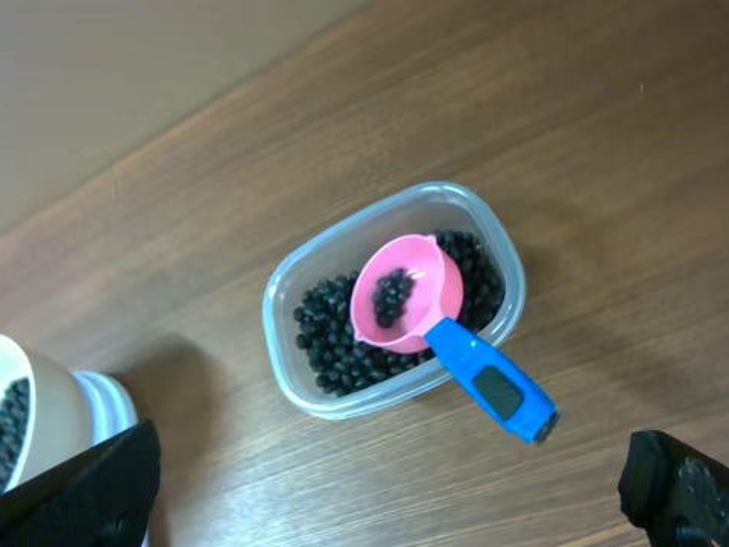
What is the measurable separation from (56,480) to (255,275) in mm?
372

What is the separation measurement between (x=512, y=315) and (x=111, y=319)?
404 mm

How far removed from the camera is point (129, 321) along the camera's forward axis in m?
0.486

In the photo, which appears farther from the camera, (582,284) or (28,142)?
(28,142)

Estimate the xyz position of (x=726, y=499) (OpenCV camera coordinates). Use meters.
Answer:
(0.051, 0.032, 0.066)

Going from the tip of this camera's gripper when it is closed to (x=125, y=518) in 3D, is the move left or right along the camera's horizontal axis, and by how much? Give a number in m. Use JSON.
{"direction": "left", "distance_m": 0.048}

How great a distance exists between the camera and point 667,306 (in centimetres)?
29.0

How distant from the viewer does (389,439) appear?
1.100 ft

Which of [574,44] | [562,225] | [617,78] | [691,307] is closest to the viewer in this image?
[691,307]

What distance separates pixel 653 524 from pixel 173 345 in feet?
1.403

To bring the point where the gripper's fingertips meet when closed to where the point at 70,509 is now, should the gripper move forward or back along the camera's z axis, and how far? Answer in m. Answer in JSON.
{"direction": "back", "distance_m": 0.021}

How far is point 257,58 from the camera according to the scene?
0.536 m

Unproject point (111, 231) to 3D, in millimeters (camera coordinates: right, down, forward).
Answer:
(-272, -45, 550)

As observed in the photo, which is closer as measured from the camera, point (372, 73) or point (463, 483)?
point (463, 483)

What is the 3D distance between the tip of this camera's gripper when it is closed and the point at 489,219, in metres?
0.211

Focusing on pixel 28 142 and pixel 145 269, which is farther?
pixel 28 142

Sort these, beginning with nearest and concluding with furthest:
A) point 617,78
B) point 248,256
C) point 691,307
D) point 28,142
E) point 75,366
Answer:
1. point 691,307
2. point 617,78
3. point 248,256
4. point 75,366
5. point 28,142

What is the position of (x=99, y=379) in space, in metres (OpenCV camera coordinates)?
(-0.229, 0.092, 0.442)

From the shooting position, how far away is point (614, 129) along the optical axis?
1.136ft

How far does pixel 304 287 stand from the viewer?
345 mm

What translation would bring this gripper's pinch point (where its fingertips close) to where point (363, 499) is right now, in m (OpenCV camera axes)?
(-0.006, 0.116, 0.233)

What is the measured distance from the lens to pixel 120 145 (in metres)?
0.582

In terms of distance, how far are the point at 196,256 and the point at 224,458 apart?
191 mm

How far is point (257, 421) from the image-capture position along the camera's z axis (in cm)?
38.5

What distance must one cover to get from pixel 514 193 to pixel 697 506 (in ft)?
1.019

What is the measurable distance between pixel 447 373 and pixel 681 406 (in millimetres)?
138

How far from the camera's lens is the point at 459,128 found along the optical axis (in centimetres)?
40.5
